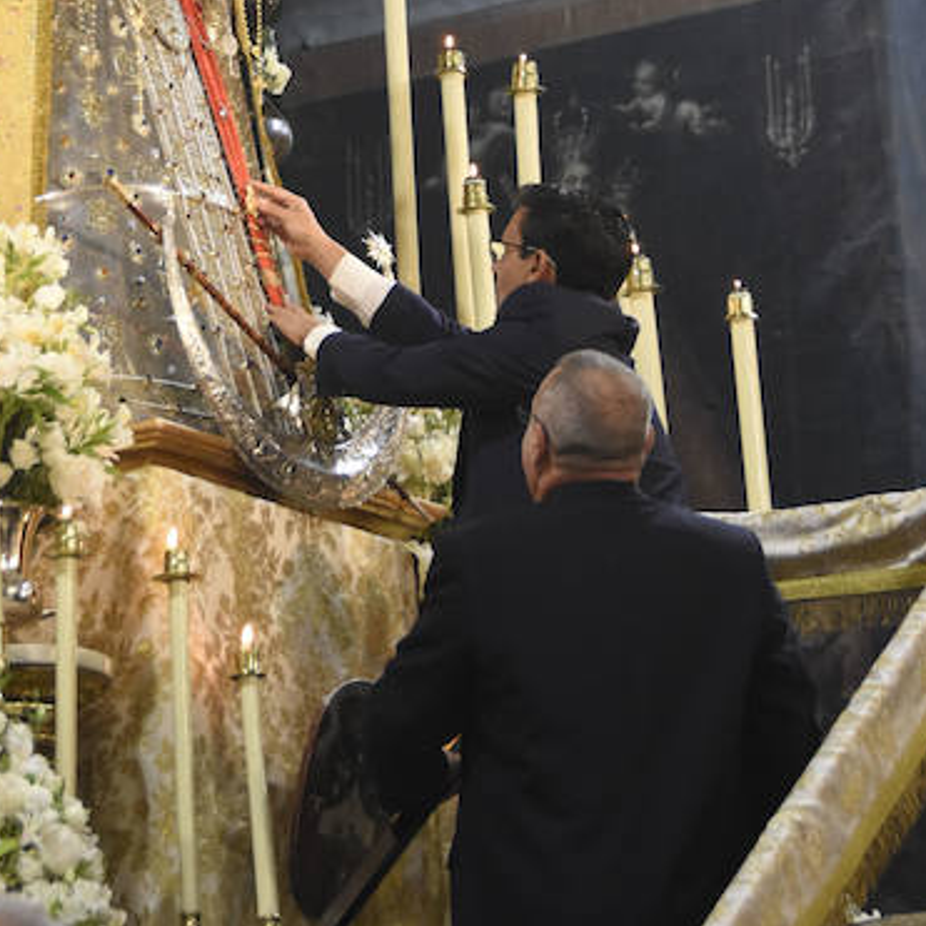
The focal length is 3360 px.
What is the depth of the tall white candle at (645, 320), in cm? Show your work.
Endpoints: (648, 257), (664, 431)
True span ≈ 33.9 cm
Apparent span = sqrt((664 - 648)^2 + (431 - 257)^2) = 175 px
Depth = focal length * true span / apparent span = 3360 * 33.9 / 175 = 650.9 cm
